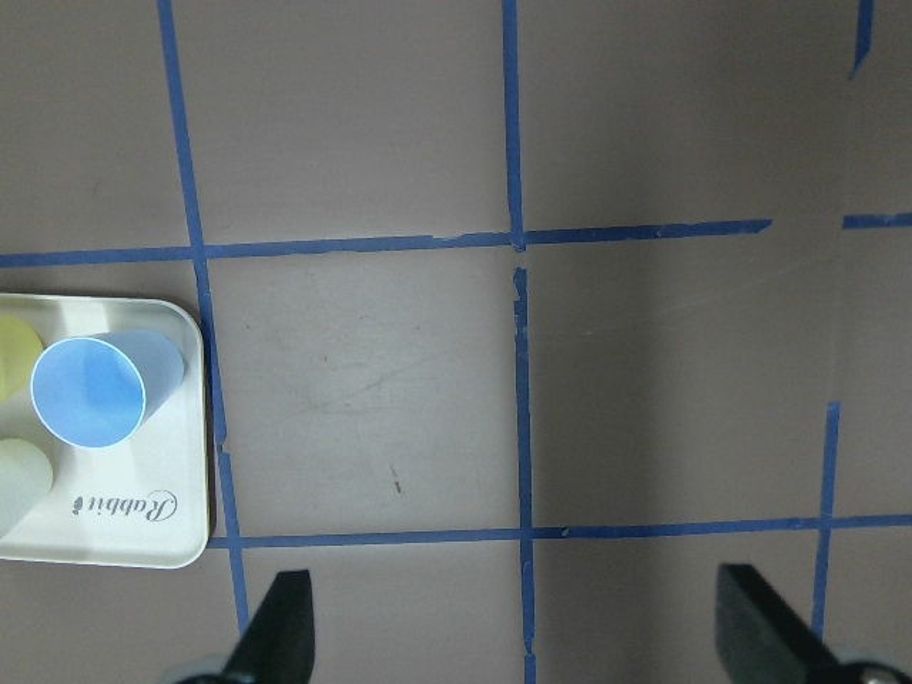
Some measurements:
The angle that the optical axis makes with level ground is 78°.
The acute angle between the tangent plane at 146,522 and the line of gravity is 89°.
